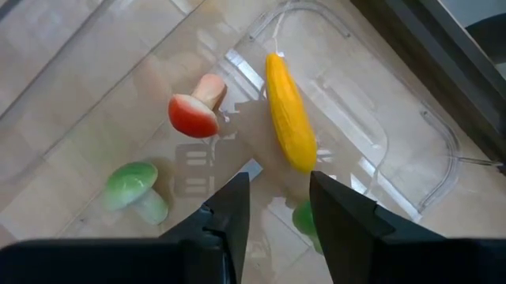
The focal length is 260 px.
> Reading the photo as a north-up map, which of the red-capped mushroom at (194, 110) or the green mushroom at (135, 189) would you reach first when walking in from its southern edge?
The green mushroom
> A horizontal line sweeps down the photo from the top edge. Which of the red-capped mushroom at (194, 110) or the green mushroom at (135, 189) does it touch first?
The red-capped mushroom
